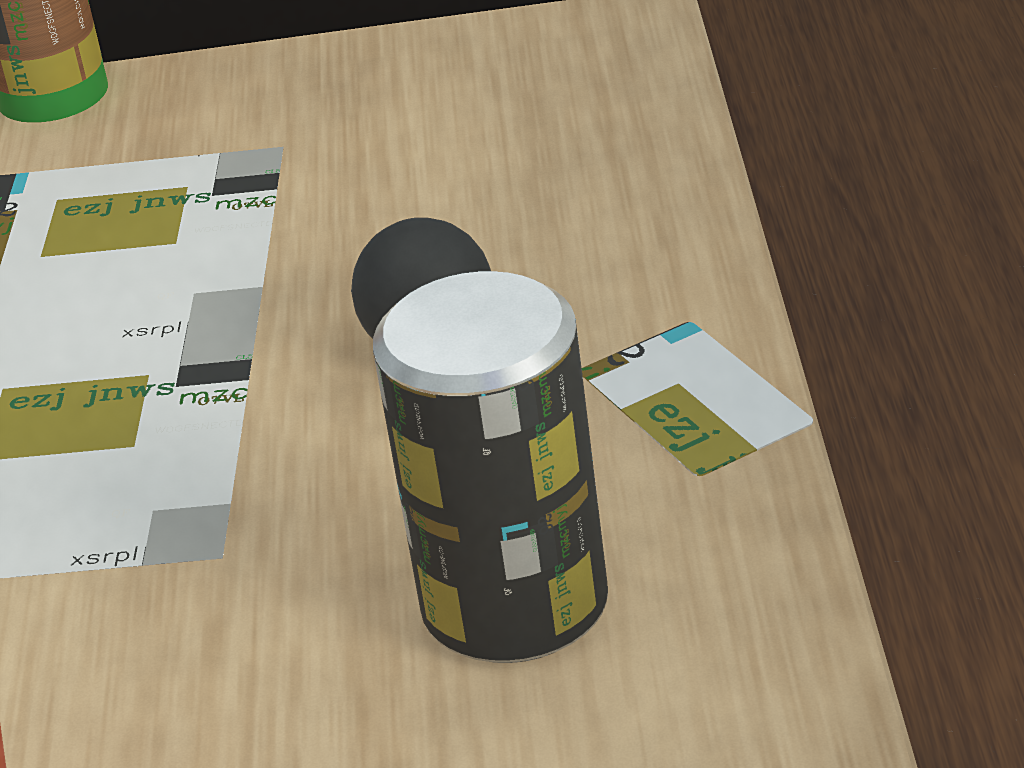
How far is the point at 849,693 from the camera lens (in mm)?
790

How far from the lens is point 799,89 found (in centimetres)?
260.6

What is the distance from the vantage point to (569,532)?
2.605ft

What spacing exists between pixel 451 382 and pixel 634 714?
0.13 meters

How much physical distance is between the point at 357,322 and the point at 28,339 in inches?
5.57

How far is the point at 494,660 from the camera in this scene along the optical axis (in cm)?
81.5

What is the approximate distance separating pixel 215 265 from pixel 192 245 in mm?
22

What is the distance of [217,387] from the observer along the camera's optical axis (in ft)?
3.19

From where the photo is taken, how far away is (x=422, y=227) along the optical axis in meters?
0.95

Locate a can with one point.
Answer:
(493, 464)

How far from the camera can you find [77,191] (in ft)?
3.65

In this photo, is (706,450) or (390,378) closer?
(390,378)

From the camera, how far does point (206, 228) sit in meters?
1.07

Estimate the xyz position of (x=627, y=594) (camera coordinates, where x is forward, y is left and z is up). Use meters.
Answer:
(0.842, -0.040, -0.074)

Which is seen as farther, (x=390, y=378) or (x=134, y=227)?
(x=134, y=227)

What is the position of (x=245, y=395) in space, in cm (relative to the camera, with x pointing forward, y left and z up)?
(96.5, 10.7, -0.5)

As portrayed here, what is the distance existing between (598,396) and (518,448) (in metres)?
0.18
